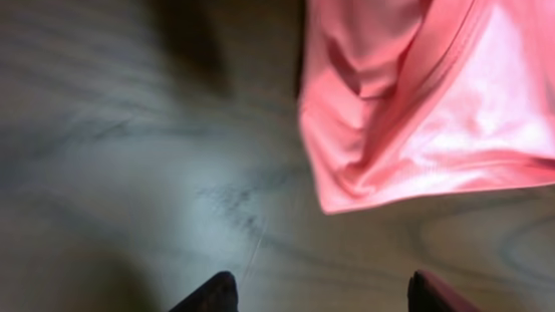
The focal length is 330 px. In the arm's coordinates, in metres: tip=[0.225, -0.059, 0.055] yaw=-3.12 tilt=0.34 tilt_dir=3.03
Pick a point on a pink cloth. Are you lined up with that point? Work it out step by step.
Pink cloth: pixel (472, 91)
Spot straight below the gripper: (272, 172)
Gap right in the image ~ 0.104 m
Gap up in the image ~ 0.034 m
Image right, in the arm's axes = (cos(yaw), sin(yaw)) = (cos(-3.12), sin(-3.12)) = (-1.000, -0.022)
Image up, in the arm's axes = (-sin(yaw), cos(yaw)) = (0.022, -1.000)
Move = gap right * image right + gap up * image up = 0.104 * (-1.000, -0.022) + 0.034 * (0.022, -1.000) = (-0.103, -0.036) m
New position = tip + move = (0.225, -0.059) + (-0.103, -0.036) = (0.122, -0.095) m
Length of the move = sqrt((-0.103)**2 + (-0.036)**2) = 0.109 m
Lined up (within 0.02 m)? 0.109 >= 0.02, so no
